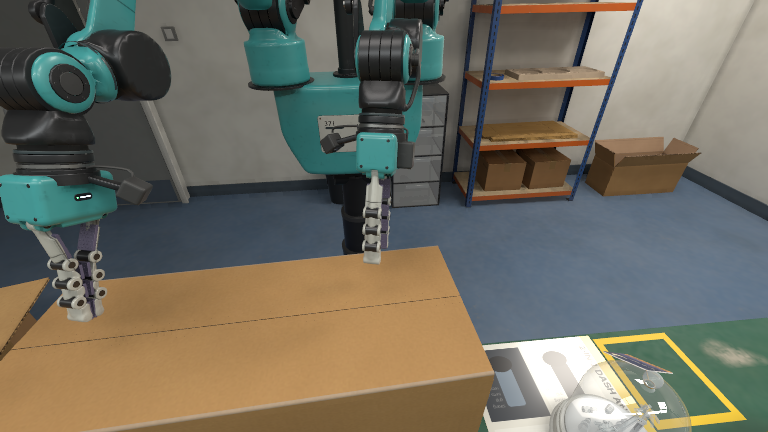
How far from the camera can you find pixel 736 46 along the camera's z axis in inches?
100.01

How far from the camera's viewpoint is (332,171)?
0.947m

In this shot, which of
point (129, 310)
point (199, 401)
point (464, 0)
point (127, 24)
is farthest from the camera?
point (464, 0)

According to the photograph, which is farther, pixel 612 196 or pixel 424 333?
pixel 612 196

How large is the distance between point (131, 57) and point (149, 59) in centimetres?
2.7

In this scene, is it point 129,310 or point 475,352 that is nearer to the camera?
point 475,352

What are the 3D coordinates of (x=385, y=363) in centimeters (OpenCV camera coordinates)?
(0.2, 18.6, 41.1)

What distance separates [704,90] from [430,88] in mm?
2427

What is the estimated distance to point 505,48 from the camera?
95.87 inches

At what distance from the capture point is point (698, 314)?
1.716m

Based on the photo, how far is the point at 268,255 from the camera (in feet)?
7.136

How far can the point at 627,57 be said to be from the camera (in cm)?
255.1

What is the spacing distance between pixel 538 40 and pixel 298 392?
2.833 metres

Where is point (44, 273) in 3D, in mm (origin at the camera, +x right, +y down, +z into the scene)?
(-2151, 364, 2065)

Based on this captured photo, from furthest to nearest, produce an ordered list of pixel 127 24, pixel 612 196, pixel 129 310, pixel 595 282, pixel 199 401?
1. pixel 612 196
2. pixel 595 282
3. pixel 129 310
4. pixel 127 24
5. pixel 199 401

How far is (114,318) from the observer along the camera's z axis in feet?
1.564

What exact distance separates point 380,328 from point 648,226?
8.946 feet

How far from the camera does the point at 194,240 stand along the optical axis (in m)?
2.327

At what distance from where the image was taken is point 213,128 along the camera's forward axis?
8.406ft

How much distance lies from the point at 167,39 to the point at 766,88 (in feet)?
13.975

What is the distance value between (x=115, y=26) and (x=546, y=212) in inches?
105.71

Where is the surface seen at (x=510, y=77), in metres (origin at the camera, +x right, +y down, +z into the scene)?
(0.874, -0.957, 2.251)

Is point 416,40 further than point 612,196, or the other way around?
point 612,196
